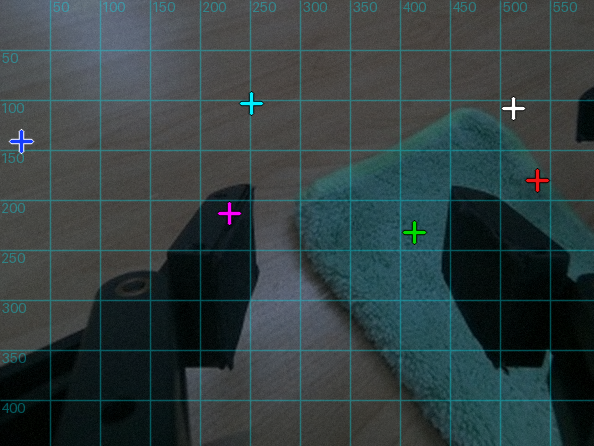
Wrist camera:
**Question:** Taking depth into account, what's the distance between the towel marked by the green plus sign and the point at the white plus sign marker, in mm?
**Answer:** 131 millimetres

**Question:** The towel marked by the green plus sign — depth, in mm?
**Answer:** 171 millimetres

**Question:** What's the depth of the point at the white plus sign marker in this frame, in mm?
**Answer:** 239 millimetres

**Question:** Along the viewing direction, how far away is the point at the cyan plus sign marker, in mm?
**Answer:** 208 millimetres

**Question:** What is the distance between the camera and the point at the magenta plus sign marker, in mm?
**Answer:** 84 millimetres

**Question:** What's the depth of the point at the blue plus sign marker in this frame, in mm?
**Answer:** 177 millimetres

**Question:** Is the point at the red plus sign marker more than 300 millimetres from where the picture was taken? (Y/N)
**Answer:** N

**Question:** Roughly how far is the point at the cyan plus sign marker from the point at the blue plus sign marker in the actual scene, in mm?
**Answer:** 102 millimetres

